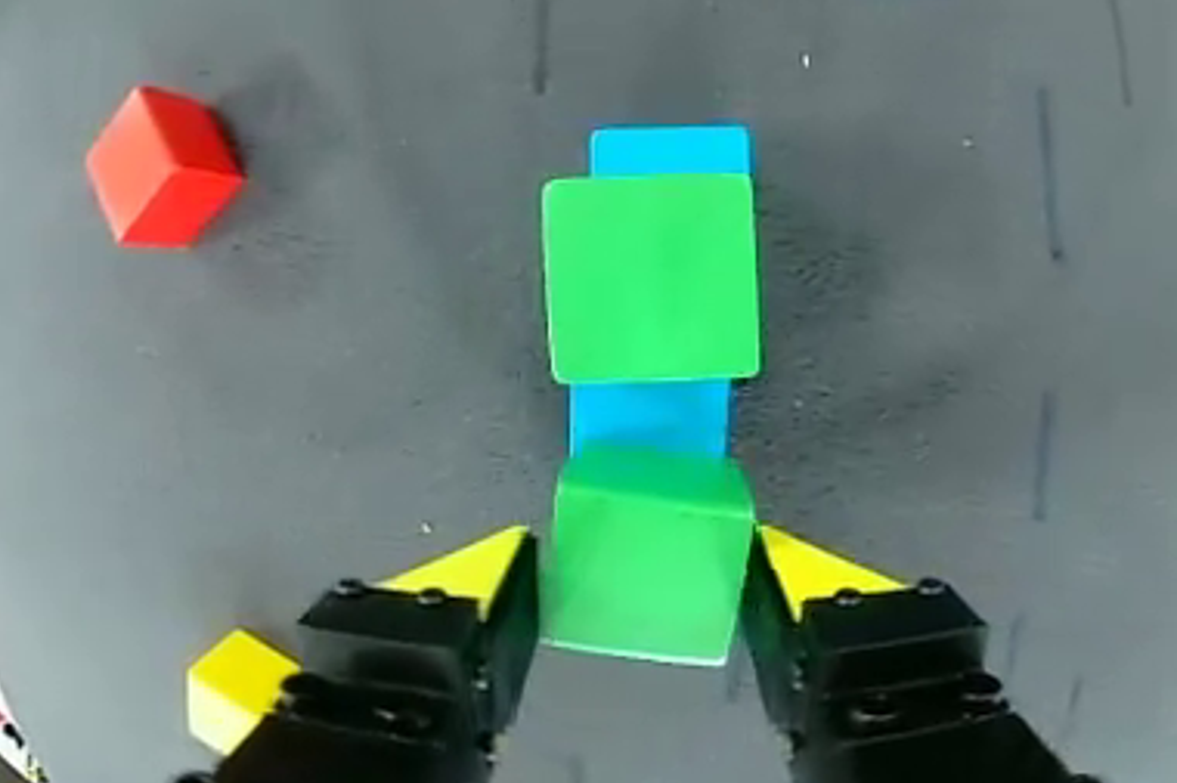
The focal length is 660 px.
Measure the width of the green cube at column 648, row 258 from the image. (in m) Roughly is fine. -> 0.03 m.
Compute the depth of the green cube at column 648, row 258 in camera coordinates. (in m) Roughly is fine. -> 0.09 m.
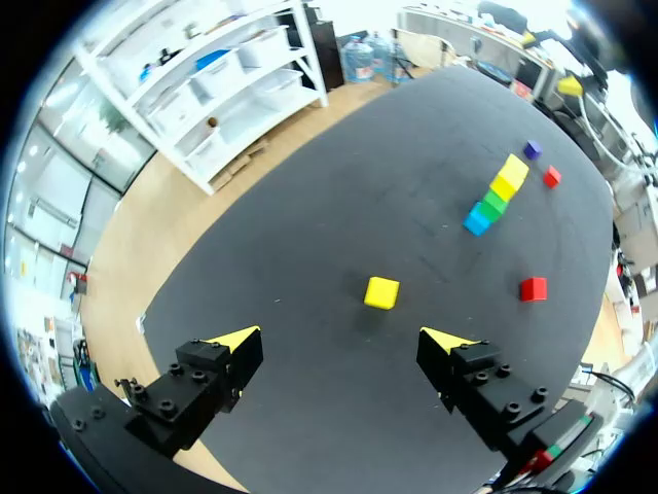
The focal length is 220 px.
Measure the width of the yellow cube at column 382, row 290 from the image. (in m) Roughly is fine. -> 0.03 m.
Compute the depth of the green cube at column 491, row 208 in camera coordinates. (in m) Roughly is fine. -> 0.22 m.
